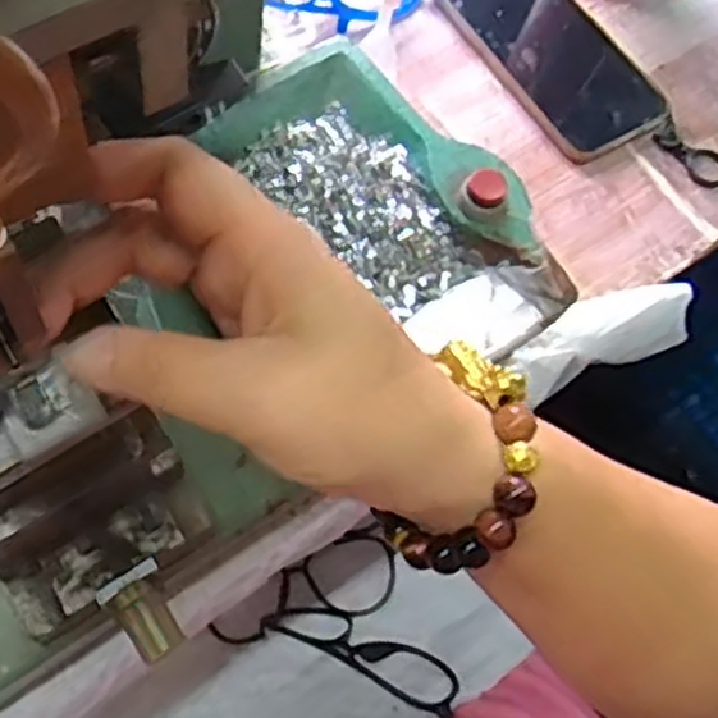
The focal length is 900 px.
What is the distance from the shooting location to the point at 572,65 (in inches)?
22.45

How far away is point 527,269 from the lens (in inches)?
17.26

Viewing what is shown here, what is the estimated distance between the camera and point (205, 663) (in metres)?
0.63

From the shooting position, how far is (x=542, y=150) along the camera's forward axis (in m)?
0.55

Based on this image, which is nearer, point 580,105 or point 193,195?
point 193,195

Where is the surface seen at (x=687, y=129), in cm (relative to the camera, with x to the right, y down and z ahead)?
(20.1, -14.4, 57.0)

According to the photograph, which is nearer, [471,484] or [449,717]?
[471,484]

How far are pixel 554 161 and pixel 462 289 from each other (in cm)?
15.5

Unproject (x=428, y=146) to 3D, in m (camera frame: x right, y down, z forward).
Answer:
(0.035, -0.110, 0.457)

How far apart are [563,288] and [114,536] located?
0.23 meters

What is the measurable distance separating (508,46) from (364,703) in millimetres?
410

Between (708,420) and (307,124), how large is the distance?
3.001 feet

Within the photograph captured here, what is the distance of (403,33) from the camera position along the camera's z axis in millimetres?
573

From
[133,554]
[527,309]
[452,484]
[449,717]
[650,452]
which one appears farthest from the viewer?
[650,452]

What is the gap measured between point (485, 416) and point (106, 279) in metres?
0.12

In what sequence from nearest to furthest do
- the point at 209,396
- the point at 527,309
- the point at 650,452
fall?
the point at 209,396
the point at 527,309
the point at 650,452

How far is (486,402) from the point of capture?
0.28 meters

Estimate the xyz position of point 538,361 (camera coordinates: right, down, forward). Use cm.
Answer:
(9.3, -0.2, 50.0)

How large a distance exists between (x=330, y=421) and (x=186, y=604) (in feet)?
0.74

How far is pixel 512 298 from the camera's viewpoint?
0.43 metres

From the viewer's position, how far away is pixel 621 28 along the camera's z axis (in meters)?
0.59

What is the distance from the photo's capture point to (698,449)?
4.118ft

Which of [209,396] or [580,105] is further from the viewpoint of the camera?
[580,105]
